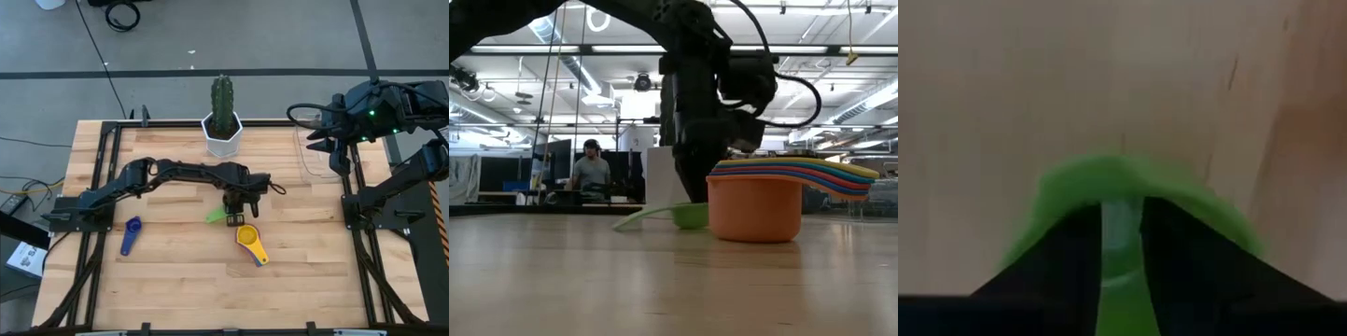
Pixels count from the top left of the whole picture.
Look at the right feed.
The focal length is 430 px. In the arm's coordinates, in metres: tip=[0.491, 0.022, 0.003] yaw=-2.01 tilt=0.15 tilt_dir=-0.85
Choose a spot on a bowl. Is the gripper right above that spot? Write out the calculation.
Bowl: pixel (1120, 184)
Spot straight below the gripper: (1127, 214)
Offset right in the picture ~ -0.002 m
Offset up in the picture ~ 0.008 m
Picture right, in the arm's axes = (cos(yaw), sin(yaw)) = (cos(-2.01), sin(-2.01)) = (-0.425, -0.905)
Picture up, in the arm's axes = (-sin(yaw), cos(yaw)) = (0.905, -0.425)
Move = offset right * picture right + offset up * picture up = -0.002 * (-0.425, -0.905) + 0.008 * (0.905, -0.425) = (0.008, -0.002) m
Target = tip + move = (0.491, 0.022) + (0.008, -0.002) = (0.499, 0.020) m
Distance to move = sqrt(0.008**2 + (-0.002)**2) = 0.008 m
Lined up (within 0.02 m)? 0.008 < 0.02, so yes
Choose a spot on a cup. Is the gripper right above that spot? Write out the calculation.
Cup: pixel (1120, 286)
Spot straight below the gripper: (1127, 214)
Offset right in the picture ~ -0.001 m
Offset up in the picture ~ -0.021 m
Picture right, in the arm's axes = (cos(yaw), sin(yaw)) = (cos(-2.01), sin(-2.01)) = (-0.425, -0.905)
Picture up, in the arm's axes = (-sin(yaw), cos(yaw)) = (0.905, -0.425)
Move = offset right * picture right + offset up * picture up = -0.001 * (-0.425, -0.905) + (-0.021) * (0.905, -0.425) = (-0.019, 0.010) m
Target = tip + move = (0.491, 0.022) + (-0.019, 0.010) = (0.472, 0.032) m
Distance to move = sqrt((-0.019)**2 + 0.010**2) = 0.021 m
Lined up (within 0.02 m)? 0.021 >= 0.02, so no
